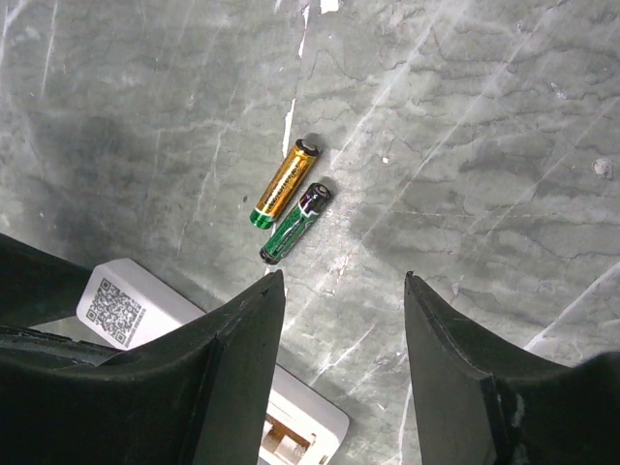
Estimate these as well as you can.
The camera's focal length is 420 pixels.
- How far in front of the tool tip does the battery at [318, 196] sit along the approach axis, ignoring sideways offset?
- Approximately 1.5 inches.
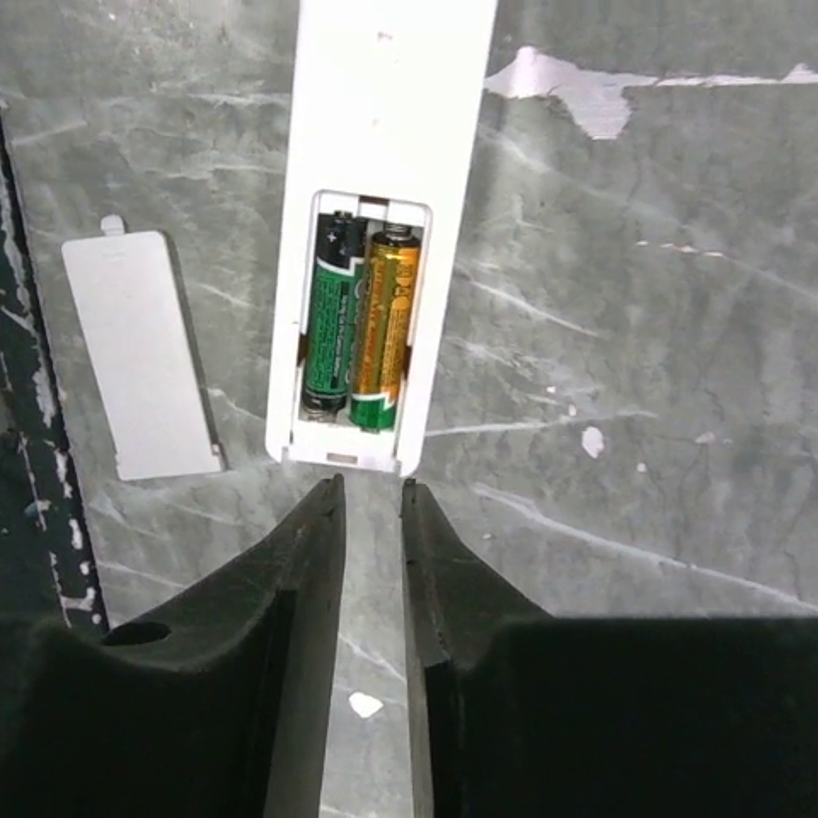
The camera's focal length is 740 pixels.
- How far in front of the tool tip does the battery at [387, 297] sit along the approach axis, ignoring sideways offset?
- Approximately 1.3 inches.
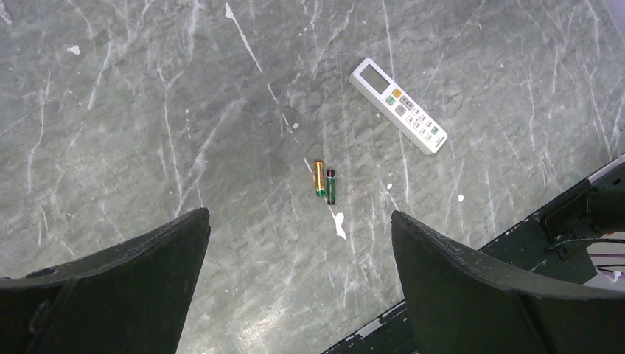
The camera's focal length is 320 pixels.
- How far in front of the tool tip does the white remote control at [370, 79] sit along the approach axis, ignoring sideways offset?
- Approximately 10.7 inches.
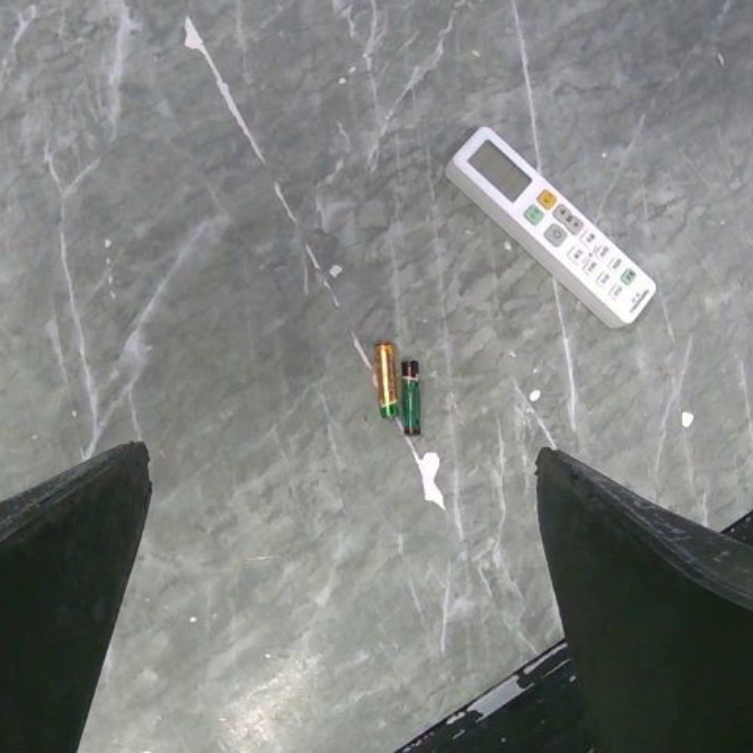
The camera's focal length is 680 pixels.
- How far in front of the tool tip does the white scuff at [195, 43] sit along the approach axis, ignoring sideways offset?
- Approximately 12.9 inches.
